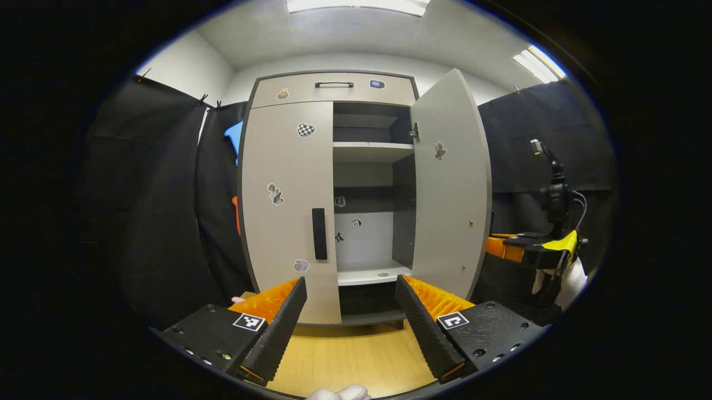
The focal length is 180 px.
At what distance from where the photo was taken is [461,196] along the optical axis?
0.297 metres

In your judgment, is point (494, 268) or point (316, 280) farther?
point (494, 268)

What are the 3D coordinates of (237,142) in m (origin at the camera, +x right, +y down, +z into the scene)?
(-0.722, -0.421, 0.865)

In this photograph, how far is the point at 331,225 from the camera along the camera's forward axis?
46.0 centimetres

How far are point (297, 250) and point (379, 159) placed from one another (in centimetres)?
47.5

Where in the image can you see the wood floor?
(345, 355)

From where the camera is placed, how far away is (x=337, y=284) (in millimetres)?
484

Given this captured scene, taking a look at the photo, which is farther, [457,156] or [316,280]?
[316,280]

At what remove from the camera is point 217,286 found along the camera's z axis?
0.767 meters

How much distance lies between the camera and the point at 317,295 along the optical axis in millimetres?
479

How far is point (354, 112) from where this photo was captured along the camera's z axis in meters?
0.536

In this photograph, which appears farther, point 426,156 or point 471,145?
point 426,156

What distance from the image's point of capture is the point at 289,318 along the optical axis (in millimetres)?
89

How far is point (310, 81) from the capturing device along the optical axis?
42.4cm

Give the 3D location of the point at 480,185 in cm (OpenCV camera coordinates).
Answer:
(21.2, -3.2, 24.5)

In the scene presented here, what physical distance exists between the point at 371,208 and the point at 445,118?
56.2 cm

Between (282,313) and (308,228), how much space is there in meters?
0.380
